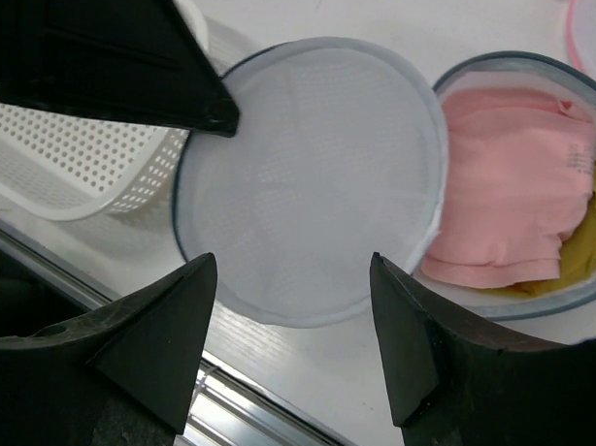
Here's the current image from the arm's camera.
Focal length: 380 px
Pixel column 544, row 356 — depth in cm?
4.2
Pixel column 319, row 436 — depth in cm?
33.9
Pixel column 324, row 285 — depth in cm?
21.2
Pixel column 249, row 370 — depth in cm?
36.0
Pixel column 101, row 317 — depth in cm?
8.7
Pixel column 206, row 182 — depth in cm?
17.4
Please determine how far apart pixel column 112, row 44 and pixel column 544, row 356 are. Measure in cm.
14.7
